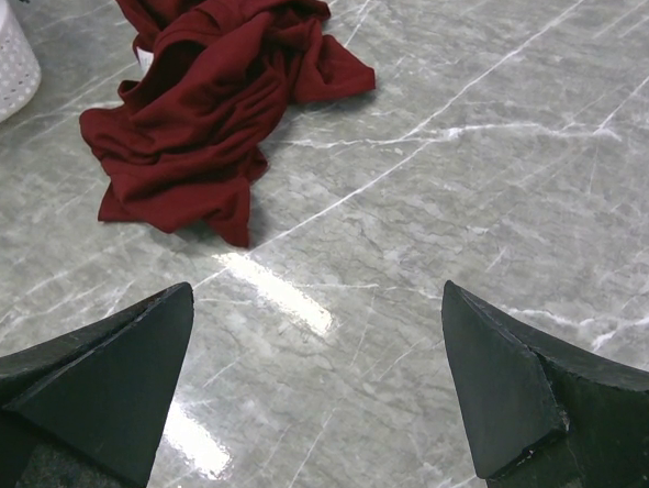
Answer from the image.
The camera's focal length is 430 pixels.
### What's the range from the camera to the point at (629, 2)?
17.8 in

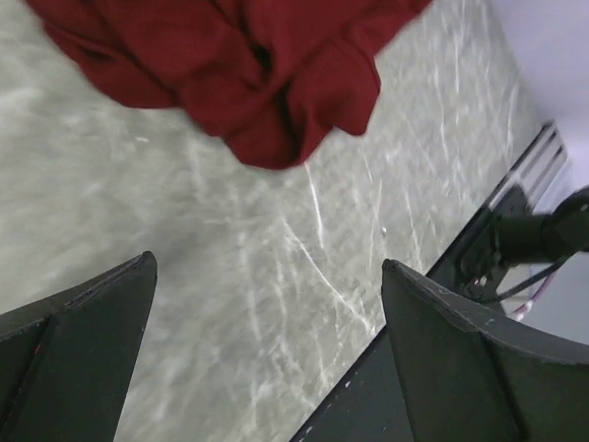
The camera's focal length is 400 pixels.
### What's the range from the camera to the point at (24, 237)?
8.9 in

